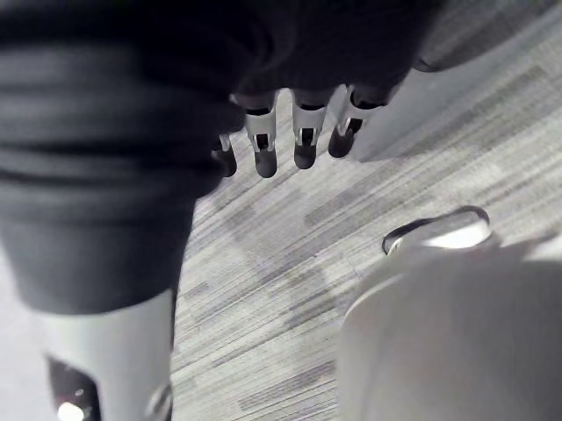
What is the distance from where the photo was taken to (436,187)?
0.576 meters

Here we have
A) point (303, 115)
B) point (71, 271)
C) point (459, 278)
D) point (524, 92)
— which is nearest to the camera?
point (71, 271)

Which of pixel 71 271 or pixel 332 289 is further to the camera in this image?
pixel 332 289

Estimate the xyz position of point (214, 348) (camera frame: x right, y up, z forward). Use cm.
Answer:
(-17.5, -37.9, 78.5)

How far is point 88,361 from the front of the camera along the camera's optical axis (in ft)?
0.214

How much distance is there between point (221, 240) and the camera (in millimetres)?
769

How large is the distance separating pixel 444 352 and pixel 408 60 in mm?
176

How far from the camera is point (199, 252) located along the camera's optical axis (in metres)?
0.797

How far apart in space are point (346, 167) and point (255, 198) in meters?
0.253

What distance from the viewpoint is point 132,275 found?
0.205 ft

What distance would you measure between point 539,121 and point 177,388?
1.153m

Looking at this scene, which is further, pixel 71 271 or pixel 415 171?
pixel 415 171

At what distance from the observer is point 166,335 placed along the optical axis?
76 millimetres

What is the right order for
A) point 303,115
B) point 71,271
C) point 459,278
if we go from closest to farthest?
point 71,271
point 303,115
point 459,278

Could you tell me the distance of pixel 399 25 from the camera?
2.77 inches

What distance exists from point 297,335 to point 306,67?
2.326ft

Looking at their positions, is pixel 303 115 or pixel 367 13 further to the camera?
pixel 303 115

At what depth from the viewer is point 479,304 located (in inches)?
6.88

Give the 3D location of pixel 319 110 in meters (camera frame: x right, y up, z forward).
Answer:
(0.024, 0.058, 0.139)

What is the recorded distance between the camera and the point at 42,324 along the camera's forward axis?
6.3 centimetres

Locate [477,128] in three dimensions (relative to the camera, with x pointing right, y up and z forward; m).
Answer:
(0.425, 0.194, 0.553)

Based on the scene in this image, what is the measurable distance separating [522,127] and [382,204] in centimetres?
30.7

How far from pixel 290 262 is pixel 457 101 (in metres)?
0.522
